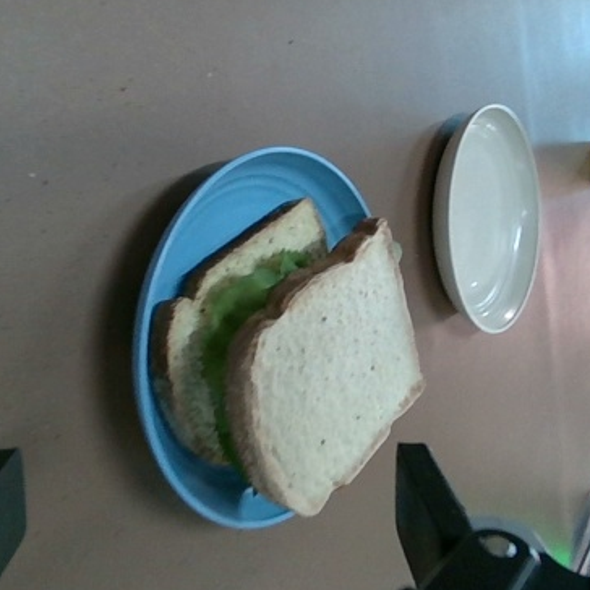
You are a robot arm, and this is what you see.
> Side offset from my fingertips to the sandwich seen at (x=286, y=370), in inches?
Should be 1.0 in right.
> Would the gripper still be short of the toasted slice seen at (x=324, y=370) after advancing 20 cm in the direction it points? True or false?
False.
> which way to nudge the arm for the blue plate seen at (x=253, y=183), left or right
My answer: right.
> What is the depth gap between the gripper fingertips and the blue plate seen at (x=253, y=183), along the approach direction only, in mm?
Close to 182 mm.
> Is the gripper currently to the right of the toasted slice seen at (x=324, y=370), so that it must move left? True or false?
False.
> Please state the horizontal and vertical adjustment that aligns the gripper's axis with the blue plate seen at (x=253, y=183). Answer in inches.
It's 0.4 in right and 2.7 in up in the gripper's frame.
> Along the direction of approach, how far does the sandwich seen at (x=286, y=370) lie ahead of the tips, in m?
0.121 m.
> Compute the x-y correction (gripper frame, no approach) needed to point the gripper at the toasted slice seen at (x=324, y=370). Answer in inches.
Shift 1.8 in right and 0.9 in down.
